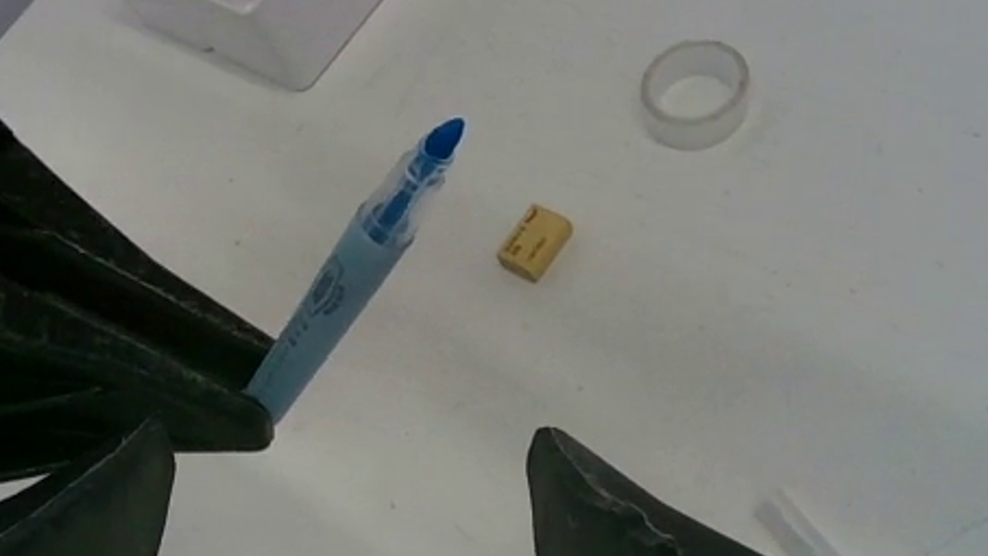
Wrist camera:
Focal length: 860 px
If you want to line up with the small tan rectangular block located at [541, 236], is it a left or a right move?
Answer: Right
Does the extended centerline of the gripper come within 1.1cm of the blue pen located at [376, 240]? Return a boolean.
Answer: False
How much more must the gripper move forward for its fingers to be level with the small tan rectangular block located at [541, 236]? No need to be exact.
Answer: Around 0.22m
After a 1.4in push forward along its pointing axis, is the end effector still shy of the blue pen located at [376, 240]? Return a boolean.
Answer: False
